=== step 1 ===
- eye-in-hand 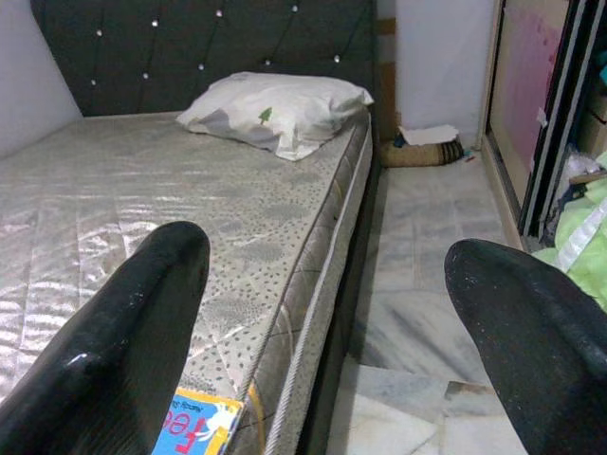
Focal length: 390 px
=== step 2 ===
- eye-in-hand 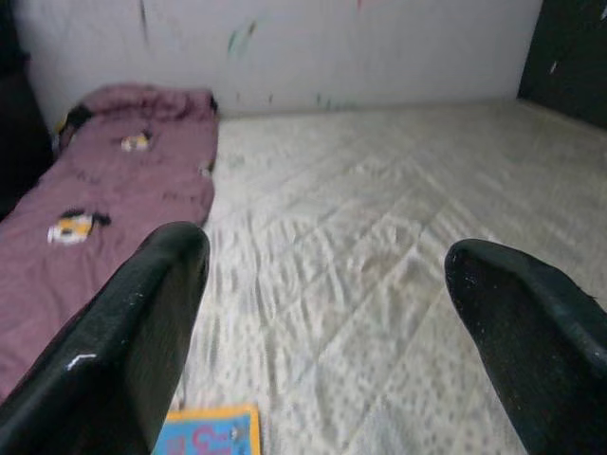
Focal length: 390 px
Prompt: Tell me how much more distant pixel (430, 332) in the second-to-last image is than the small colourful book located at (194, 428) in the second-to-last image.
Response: 21.2 inches

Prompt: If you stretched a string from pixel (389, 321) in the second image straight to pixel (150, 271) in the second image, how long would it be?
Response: 20.9 inches

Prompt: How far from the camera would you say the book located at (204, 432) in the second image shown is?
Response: 16.5 inches

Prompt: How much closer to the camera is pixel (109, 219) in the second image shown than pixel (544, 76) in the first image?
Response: 7.7 inches

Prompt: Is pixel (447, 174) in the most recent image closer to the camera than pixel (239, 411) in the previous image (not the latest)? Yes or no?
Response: no

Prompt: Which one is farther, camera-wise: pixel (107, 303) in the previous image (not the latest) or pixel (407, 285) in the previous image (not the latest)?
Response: pixel (407, 285) in the previous image (not the latest)

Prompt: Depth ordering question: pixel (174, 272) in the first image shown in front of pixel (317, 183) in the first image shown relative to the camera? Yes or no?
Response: yes

